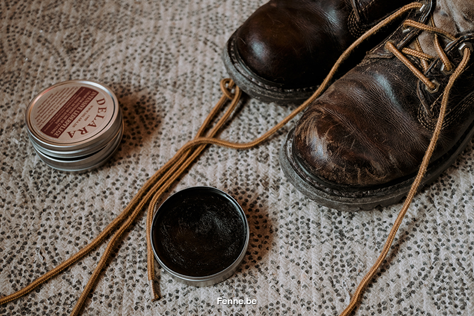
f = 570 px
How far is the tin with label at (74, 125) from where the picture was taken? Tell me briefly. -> From the lens, the tin with label at (74, 125) is about 17.6 in away.
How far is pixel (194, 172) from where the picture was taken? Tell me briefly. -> From the lens, pixel (194, 172) is about 18.2 in away.
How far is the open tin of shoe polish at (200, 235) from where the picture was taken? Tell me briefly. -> From the lens, the open tin of shoe polish at (200, 235) is about 16.3 in away.
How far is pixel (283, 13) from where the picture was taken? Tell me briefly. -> From the lens, pixel (283, 13) is about 17.9 in away.
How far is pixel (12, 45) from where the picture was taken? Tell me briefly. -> From the lens, pixel (12, 45) is about 21.0 in away.
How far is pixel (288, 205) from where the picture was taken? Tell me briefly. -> From the lens, pixel (288, 205) is about 17.4 in away.
